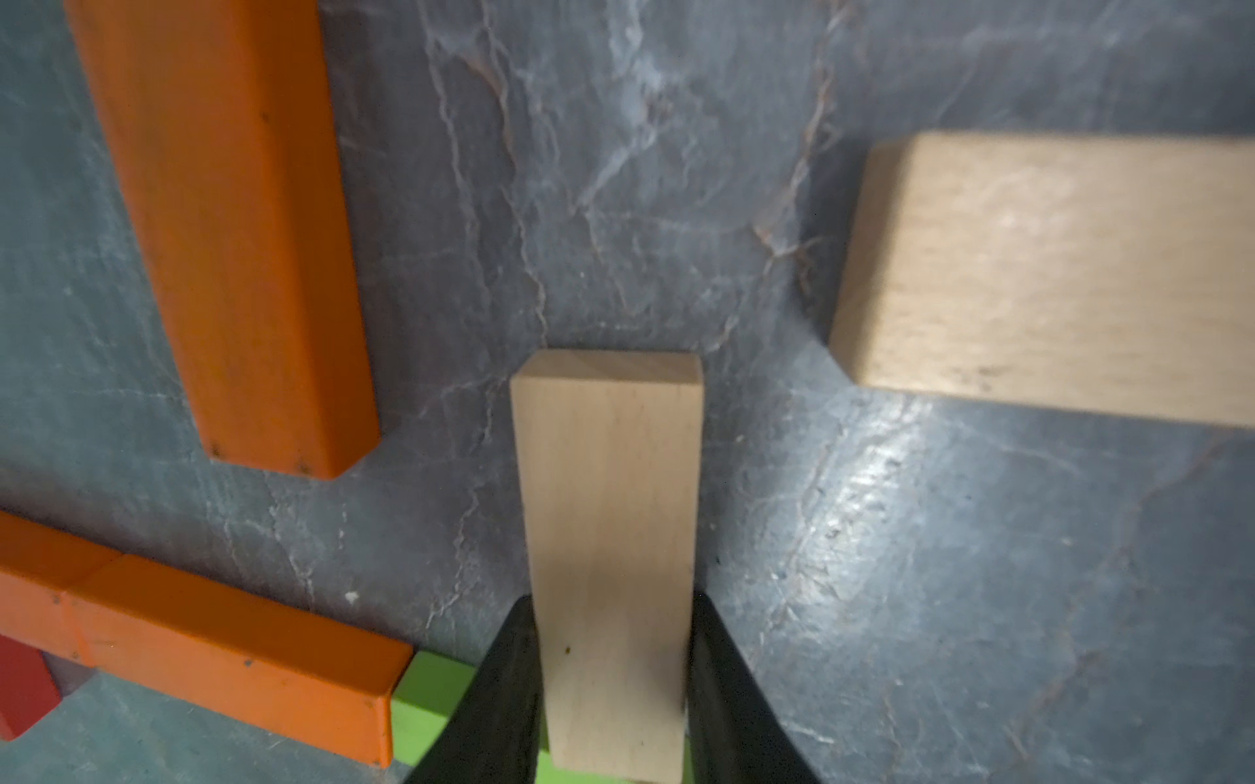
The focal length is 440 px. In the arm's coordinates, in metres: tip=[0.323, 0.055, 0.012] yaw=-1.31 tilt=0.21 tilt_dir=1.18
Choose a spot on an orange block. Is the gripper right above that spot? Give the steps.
Orange block: pixel (206, 74)
Going straight down, the gripper lands at: (620, 629)
Offset right in the picture ≈ -0.058 m
Offset up in the picture ≈ 0.097 m
Picture right, in the arm's axes = (cos(yaw), sin(yaw)) = (cos(-1.31), sin(-1.31)) = (0.258, -0.966)
Picture up, in the arm's axes = (-sin(yaw), cos(yaw)) = (0.966, 0.258)
Move = offset right * picture right + offset up * picture up = -0.058 * (0.258, -0.966) + 0.097 * (0.966, 0.258) = (0.079, 0.081) m
Target = tip + move = (0.323, 0.055) + (0.079, 0.081) = (0.402, 0.136) m
Length of the move = sqrt(0.079^2 + 0.081^2) = 0.113 m
Lined up (within 0.02 m)? 0.113 >= 0.02, so no
